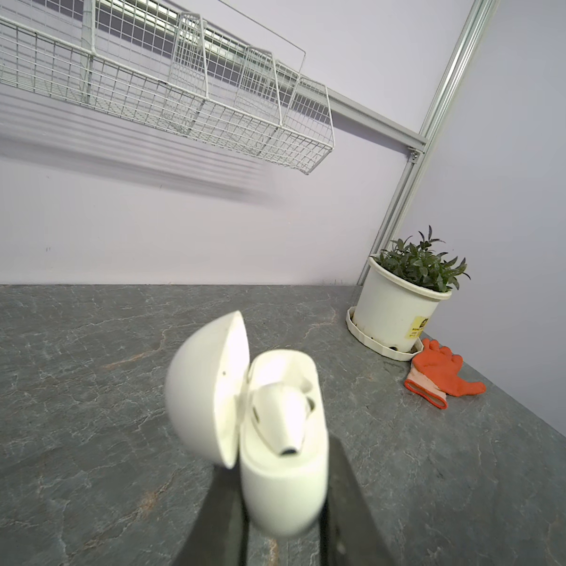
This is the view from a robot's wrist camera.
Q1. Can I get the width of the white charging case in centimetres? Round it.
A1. About 3 centimetres

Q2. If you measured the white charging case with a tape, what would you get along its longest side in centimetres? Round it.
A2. About 5 centimetres

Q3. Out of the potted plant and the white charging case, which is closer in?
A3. The white charging case

